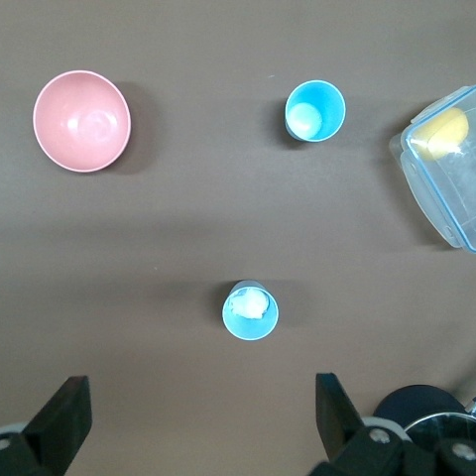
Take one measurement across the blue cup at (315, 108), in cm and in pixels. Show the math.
Physical size ≈ 8.3 cm
Edges: (315, 80), (315, 141)
Size in the image = 141 − 80 = 61 px
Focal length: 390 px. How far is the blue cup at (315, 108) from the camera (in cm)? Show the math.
Distance = focal length × physical size / size in the image = 390 × 8.3 / 61 = 53.1 cm
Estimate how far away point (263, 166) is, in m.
0.579
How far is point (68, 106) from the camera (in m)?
0.547
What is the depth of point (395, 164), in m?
0.575
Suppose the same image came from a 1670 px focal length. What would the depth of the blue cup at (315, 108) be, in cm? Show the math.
Distance = focal length × physical size / size in the image = 1670 × 8.3 / 61 = 227.2 cm
